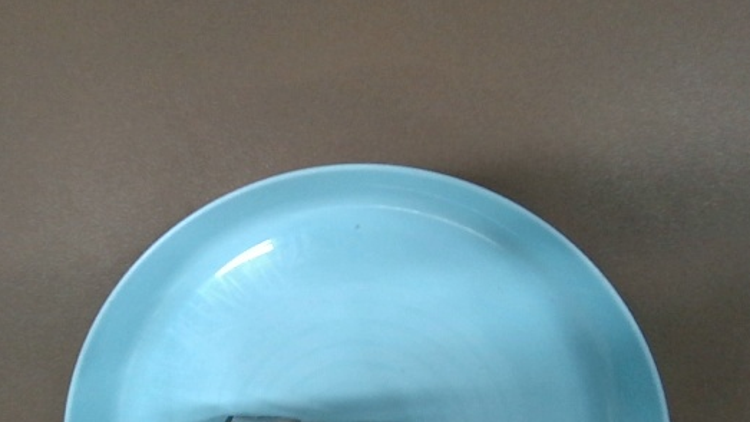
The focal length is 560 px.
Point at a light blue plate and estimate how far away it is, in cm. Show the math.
Pixel: (340, 294)
Edges: (70, 391), (661, 391)
Apparent size = 661 - 70 = 591 px
Real size ≈ 17.8 cm
Depth = focal length · real size / apparent size = 560 · 17.8 / 591 = 16.9 cm
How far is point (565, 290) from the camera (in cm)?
16.7
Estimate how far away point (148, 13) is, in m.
0.177
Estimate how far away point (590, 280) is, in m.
0.164
